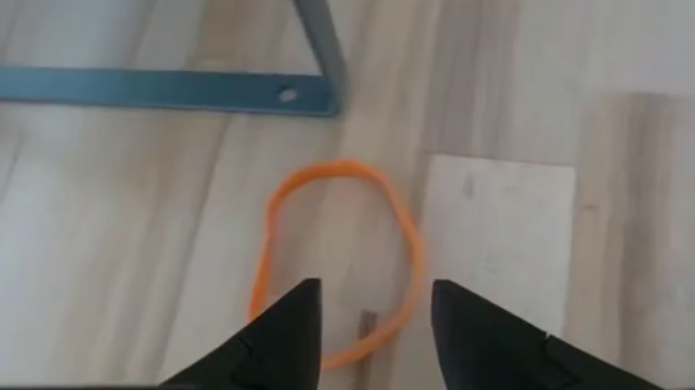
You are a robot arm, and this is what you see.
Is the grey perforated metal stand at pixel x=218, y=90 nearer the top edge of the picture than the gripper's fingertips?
Yes.
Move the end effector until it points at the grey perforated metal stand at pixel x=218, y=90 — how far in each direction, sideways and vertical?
Just 5.3cm to the left and 4.6cm up.
